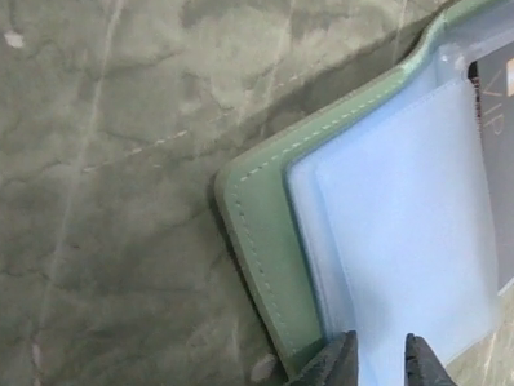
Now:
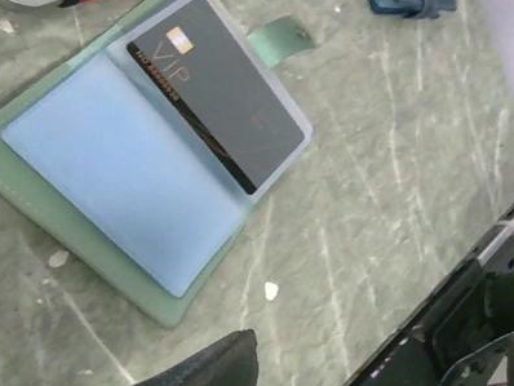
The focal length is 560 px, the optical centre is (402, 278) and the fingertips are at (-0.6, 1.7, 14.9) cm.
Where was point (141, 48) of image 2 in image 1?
[479, 74]
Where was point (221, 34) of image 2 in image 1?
out of view
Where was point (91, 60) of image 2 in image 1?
[424, 70]
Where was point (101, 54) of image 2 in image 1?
[434, 65]
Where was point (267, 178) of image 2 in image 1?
[509, 281]
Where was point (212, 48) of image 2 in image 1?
out of view
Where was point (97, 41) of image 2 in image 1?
[428, 39]
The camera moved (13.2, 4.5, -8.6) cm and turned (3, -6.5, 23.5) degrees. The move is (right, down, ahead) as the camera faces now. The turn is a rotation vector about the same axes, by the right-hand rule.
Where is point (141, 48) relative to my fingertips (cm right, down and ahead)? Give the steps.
Same point in image 1: (479, 74)
Lens distortion: small
Without the rotation = (479, 74) rotated by (-3, 6.5, -23.5) degrees = (459, 77)
Shift in x = 459 - 141 = 318 px
Pixels from centre = 459 - 402 = 57 px
Depth = (focal length · move right - pixels from centre · move ahead) / shift = (560 · 13.2 - 57 · (-8.6)) / 318 = (7392 - (-490.2)) / 318 = 7882.2 / 318 = 24.8 cm
Right of the camera ≈ -11.7 cm
Down from the camera ≈ -10.3 cm
From the fingertips = (right, down, depth) - fingertips = (-11.7, -10.3, 24.8) - (-0.6, 1.7, 14.9) = (-11.1, -12.0, 9.9) cm
Between the fingers? no
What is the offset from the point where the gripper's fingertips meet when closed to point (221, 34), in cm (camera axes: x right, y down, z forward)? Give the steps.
Same point in image 1: out of view, so can't triangulate
Depth by eye ≈ 27.6 cm
Right of the camera ≈ -9.0 cm
Down from the camera ≈ -12.2 cm
From the fingertips = (right, down, depth) - fingertips = (-9.0, -12.2, 27.6) - (-0.6, 1.7, 14.9) = (-8.4, -13.9, 12.7) cm
Between the fingers? no
